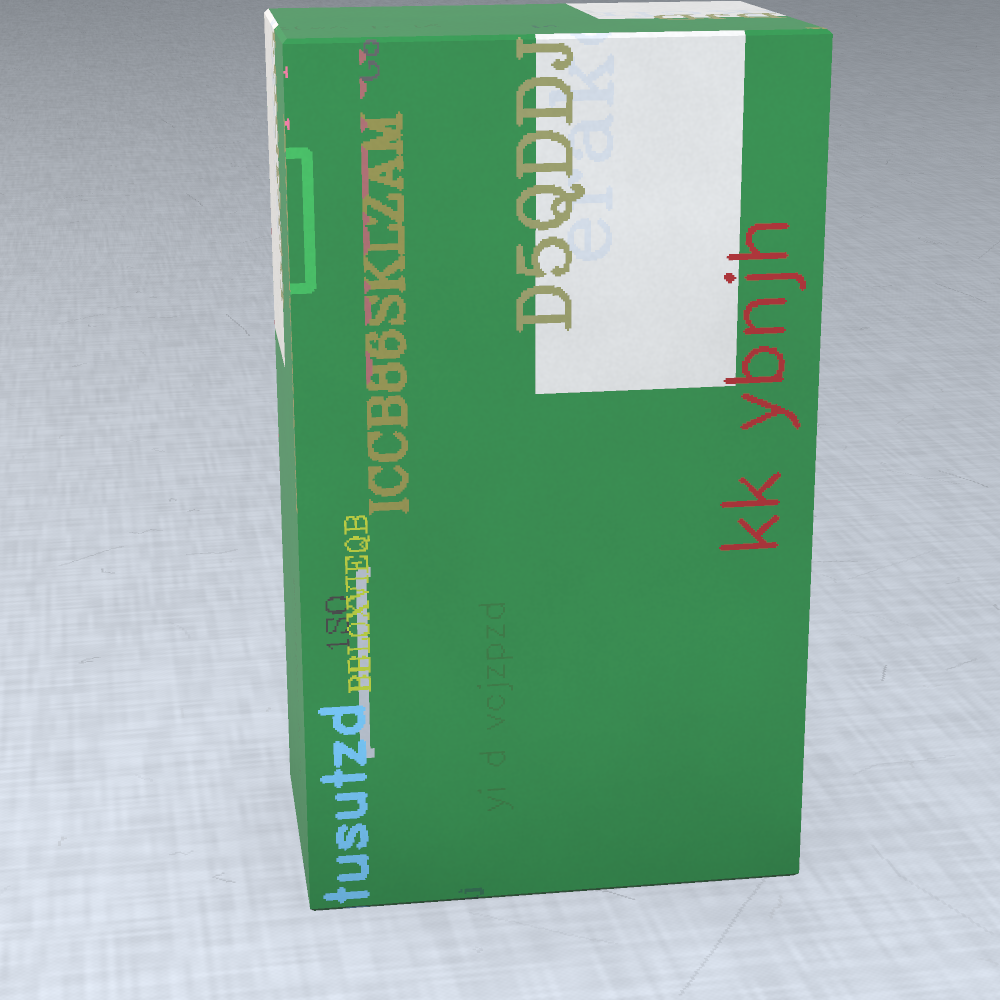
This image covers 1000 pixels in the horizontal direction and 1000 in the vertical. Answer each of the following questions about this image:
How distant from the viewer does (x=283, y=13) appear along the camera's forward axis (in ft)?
1.326

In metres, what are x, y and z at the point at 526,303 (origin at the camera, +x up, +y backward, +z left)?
(0.033, -0.378, -0.005)

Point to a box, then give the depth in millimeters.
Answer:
(546,440), 385 millimeters

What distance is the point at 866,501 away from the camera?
2.117ft

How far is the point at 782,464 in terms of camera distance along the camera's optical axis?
39.3 centimetres

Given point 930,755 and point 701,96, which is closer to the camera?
point 701,96

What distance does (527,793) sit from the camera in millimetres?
405

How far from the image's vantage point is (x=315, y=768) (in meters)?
0.397

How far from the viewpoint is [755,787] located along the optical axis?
411mm

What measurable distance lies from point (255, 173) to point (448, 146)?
34.81 inches

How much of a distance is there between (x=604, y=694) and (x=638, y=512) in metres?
0.035

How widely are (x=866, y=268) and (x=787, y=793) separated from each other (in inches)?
23.27

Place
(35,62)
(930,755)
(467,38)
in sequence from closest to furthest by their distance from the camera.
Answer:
1. (467,38)
2. (930,755)
3. (35,62)

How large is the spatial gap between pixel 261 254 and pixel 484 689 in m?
0.637

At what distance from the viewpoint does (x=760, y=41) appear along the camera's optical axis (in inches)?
14.58

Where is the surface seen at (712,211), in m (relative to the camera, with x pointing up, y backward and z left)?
(0.049, -0.378, -0.036)

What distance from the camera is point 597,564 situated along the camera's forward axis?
0.394m

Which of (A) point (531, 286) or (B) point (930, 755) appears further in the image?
(B) point (930, 755)
